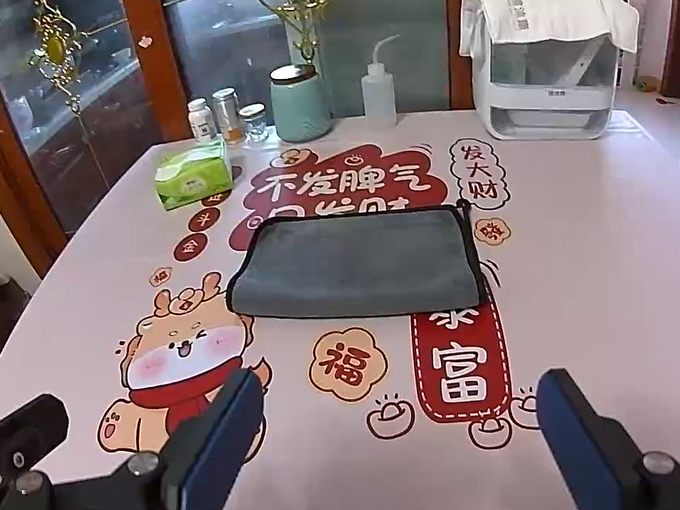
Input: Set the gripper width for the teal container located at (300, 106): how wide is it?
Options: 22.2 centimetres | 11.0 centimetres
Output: 11.0 centimetres
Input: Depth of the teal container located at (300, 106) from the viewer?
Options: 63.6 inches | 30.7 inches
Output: 30.7 inches
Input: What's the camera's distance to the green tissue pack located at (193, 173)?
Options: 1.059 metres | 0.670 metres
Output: 0.670 metres
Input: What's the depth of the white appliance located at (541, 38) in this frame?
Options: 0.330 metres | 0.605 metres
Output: 0.605 metres
